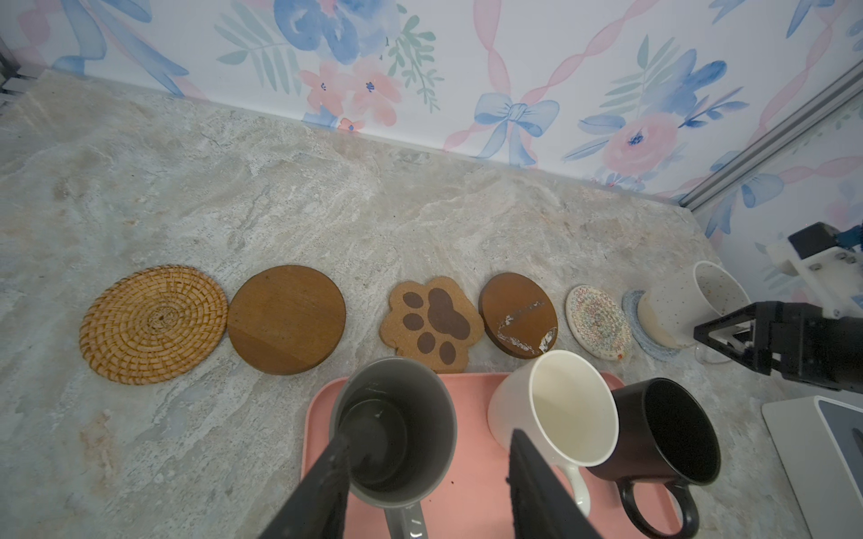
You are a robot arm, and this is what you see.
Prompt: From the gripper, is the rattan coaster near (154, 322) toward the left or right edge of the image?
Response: Left

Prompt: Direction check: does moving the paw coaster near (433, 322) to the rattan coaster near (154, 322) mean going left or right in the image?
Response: Left

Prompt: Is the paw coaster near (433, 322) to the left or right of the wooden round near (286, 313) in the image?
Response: Right

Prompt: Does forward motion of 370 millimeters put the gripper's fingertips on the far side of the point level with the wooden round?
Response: Yes

